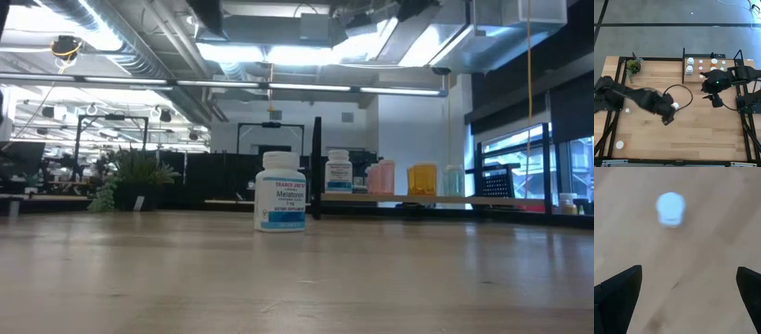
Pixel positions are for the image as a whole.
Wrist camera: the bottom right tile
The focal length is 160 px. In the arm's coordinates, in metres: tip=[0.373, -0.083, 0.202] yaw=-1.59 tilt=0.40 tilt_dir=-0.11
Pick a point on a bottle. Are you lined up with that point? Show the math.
Bottle: pixel (671, 209)
Going straight down, the gripper lands at: (677, 262)
Gap right in the image: about -0.012 m
Gap up in the image: about 0.080 m
Image right, in the arm's axes = (cos(yaw), sin(yaw)) = (cos(-1.59), sin(-1.59)) = (-0.019, -1.000)
Image up, in the arm's axes = (-sin(yaw), cos(yaw)) = (1.000, -0.019)
Move = gap right * image right + gap up * image up = -0.012 * (-0.019, -1.000) + 0.080 * (1.000, -0.019) = (0.080, 0.010) m
Goal = tip + move = (0.373, -0.083) + (0.080, 0.010) = (0.453, -0.073) m
Distance to move = sqrt(0.080^2 + 0.010^2) = 0.081 m
Lined up (within 0.02 m)? 0.081 >= 0.02, so no
